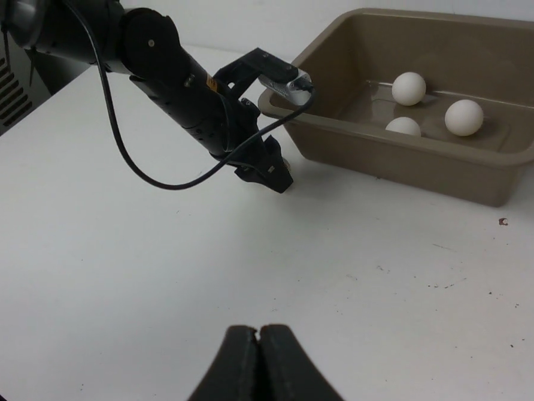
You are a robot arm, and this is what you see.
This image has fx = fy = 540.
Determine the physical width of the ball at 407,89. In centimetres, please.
About 4.0 cm, judging by the image.
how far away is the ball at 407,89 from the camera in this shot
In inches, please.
Around 25.9 in.
